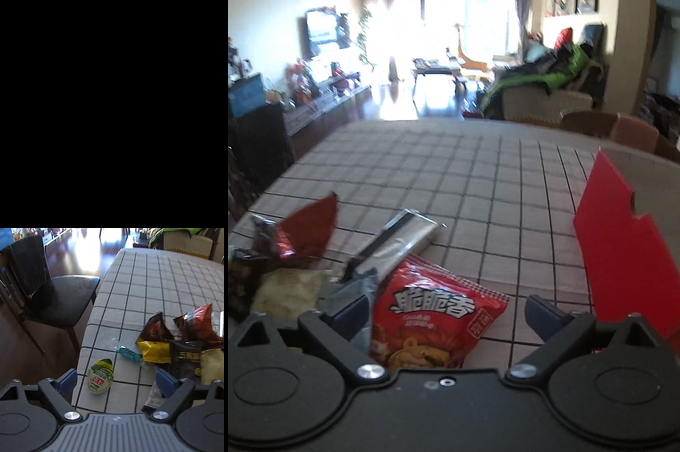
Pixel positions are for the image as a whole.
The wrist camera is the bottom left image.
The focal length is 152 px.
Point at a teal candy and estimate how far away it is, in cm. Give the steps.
Position in the image: (129, 353)
Opposite edges: (118, 348), (140, 360)
Size in the image = √((140 - 118)² + (360 - 348)²) = 25 px
Actual size ≈ 3.5 cm
Distance from the camera = focal length · actual size / size in the image = 152 · 3.5 / 25 = 21.3 cm
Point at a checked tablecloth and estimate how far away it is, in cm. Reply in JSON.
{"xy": [158, 285], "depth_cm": 33.2}
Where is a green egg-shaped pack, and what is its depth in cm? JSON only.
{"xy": [100, 375], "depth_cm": 18.0}
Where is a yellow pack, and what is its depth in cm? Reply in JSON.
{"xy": [155, 352], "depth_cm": 19.0}
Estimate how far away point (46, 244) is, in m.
2.182
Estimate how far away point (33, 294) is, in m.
0.782
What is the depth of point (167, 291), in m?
0.320
